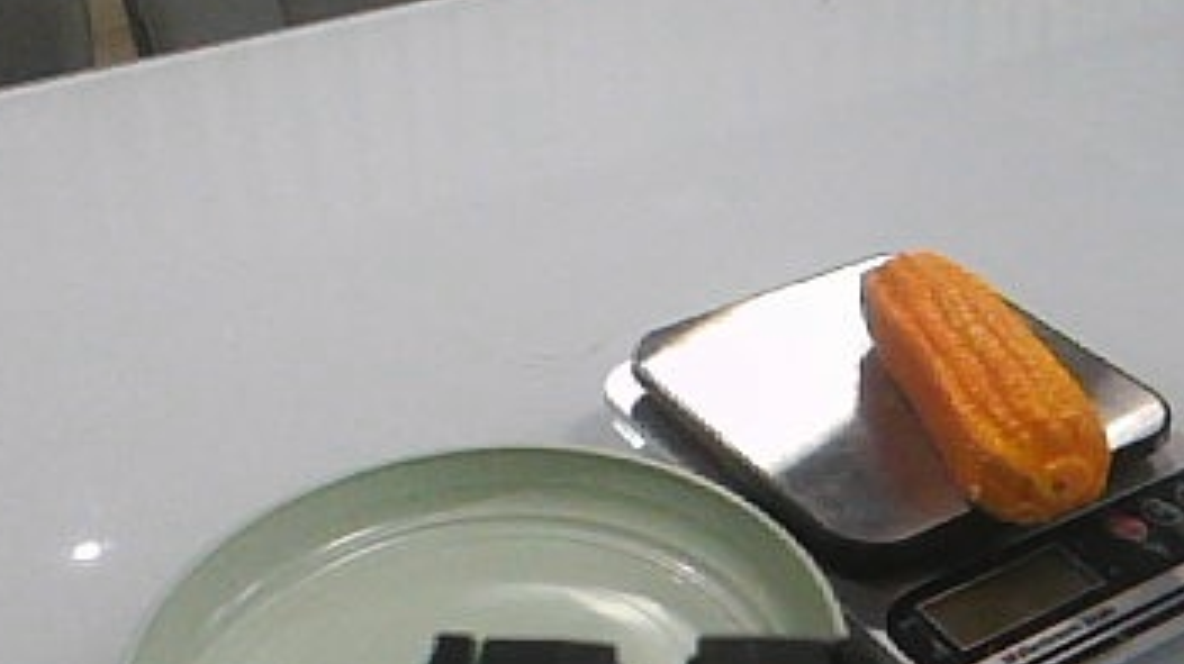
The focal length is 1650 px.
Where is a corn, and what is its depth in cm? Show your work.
Location: (990, 379)
Edge pixels: (921, 425), (1045, 344)
Size in the image = √((1045 - 921)² + (425 - 344)²) = 148 px
Real size ≈ 4.3 cm
Distance from the camera = focal length × real size / size in the image = 1650 × 4.3 / 148 = 47.9 cm
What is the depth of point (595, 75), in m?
0.872
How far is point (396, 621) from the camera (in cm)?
49.2
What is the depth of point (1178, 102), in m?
0.829
